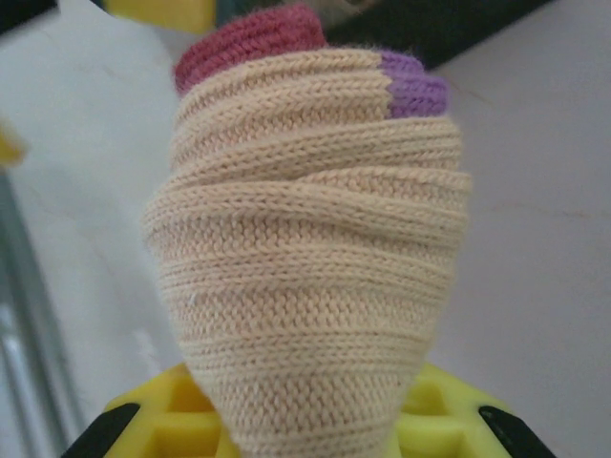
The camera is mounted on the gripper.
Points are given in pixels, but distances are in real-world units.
Pixel (x=154, y=63) and pixel (x=66, y=140) are 12.7 cm apart.
Pixel (x=517, y=347) and pixel (x=75, y=323) differ in depth, and the closer of them is pixel (x=517, y=347).
Pixel (x=499, y=104) lies at roughly 33.4 cm from the camera.
Between pixel (x=154, y=63) and pixel (x=135, y=197), the object deeper in the scene is pixel (x=154, y=63).
Of pixel (x=66, y=140) and pixel (x=507, y=279), the one sitting further away is pixel (x=66, y=140).
The distance of pixel (x=499, y=104) from pixel (x=517, y=347) is about 21.1 cm.
The actual distance between pixel (x=135, y=197) and pixel (x=75, y=323) is close to 12.1 cm.
